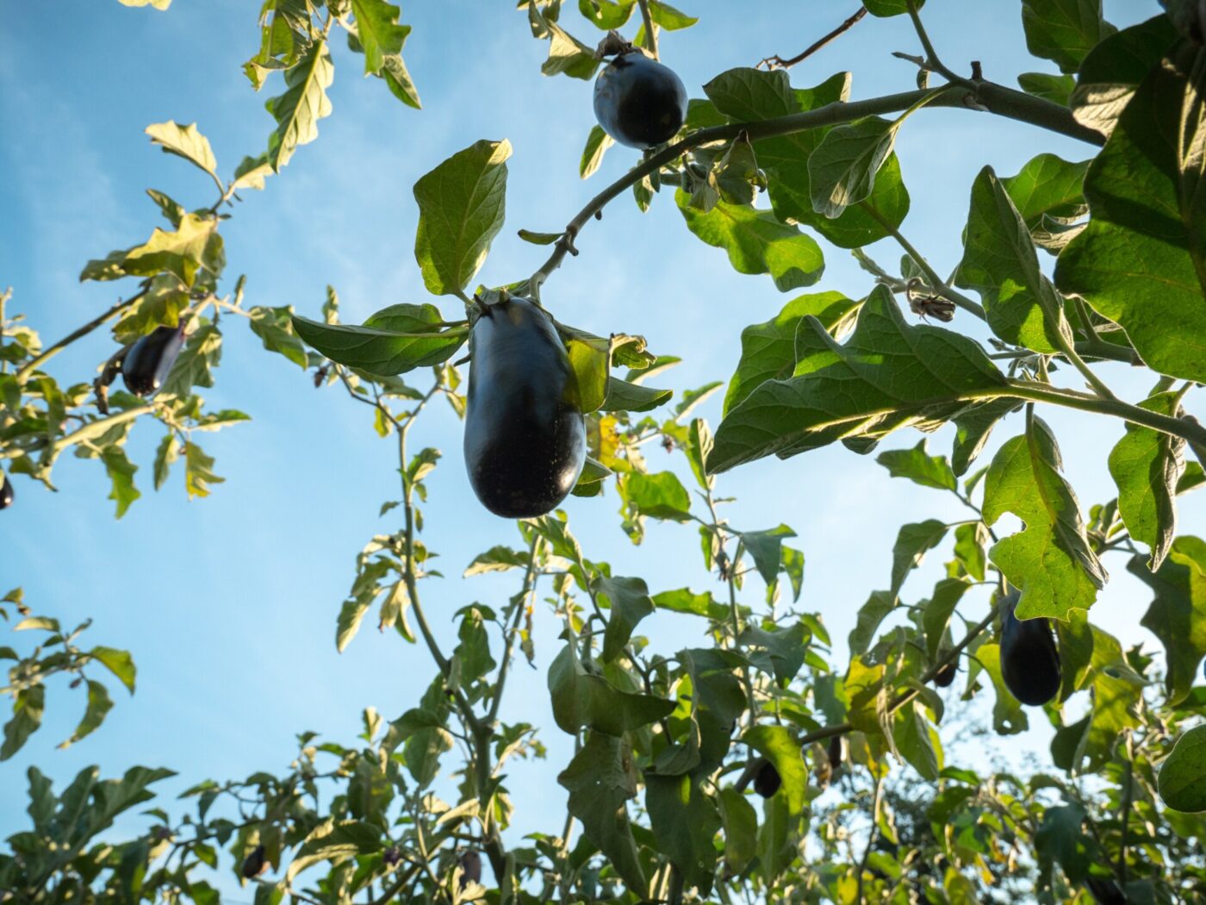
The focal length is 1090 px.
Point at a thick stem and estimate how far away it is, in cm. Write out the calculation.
Pixel: (834, 116)
Edges: (530, 280), (1060, 106)
Size in the image = √((1060 − 530)² + (280 − 106)²) = 558 px
Physical size ≈ 39.0 cm
Depth = focal length × physical size / size in the image = 1090 × 39.0 / 558 = 76.2 cm
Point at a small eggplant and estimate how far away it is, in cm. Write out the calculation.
Pixel: (522, 412)
Edges: (512, 296), (527, 518)
Size in the image = √((527 − 512)² + (518 − 296)²) = 223 px
Physical size ≈ 14.4 cm
Depth = focal length × physical size / size in the image = 1090 × 14.4 / 223 = 70.4 cm
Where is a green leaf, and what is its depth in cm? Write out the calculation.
Pixel: (858, 388)
Edges: (718, 431), (980, 349)
Size in the image = √((980 − 718)² + (431 − 349)²) = 275 px
Physical size ≈ 17.3 cm
Depth = focal length × physical size / size in the image = 1090 × 17.3 / 275 = 68.6 cm
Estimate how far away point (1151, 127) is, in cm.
53.8
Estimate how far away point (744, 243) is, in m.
1.102
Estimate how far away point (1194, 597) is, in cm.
108.2
